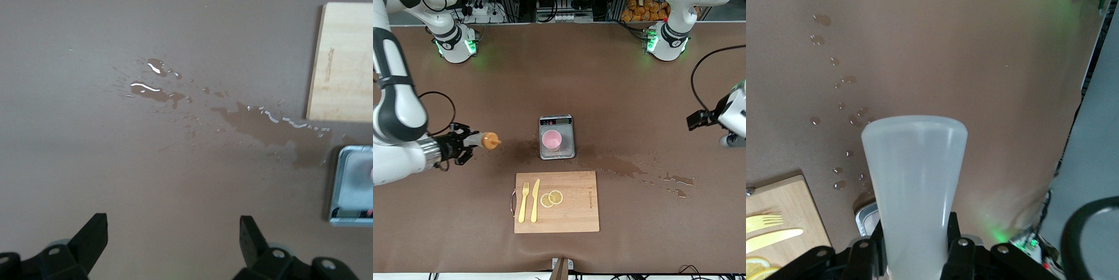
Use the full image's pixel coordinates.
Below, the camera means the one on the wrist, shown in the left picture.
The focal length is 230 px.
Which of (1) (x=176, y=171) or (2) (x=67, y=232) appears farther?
(2) (x=67, y=232)

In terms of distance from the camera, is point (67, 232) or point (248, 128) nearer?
point (248, 128)

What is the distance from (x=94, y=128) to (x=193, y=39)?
310mm

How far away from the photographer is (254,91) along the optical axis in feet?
1.685

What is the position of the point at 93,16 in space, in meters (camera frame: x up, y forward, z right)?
(0.273, 0.485, -0.205)

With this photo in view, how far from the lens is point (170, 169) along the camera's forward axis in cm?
56.0

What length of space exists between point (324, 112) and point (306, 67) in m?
0.111

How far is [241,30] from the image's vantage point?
0.485 metres

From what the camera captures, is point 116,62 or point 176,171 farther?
point 176,171

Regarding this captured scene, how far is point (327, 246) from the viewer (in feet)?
1.964

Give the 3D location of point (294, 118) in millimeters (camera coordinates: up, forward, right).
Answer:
(57, 525, 248)

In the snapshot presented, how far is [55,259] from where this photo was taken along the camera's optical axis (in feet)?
0.334

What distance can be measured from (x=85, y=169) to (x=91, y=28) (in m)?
0.329

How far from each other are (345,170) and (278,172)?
0.143m

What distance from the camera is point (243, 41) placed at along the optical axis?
490 mm

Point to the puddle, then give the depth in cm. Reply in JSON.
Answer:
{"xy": [262, 125], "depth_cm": 53.1}

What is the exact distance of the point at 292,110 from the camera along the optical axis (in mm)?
521

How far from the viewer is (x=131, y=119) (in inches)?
21.03
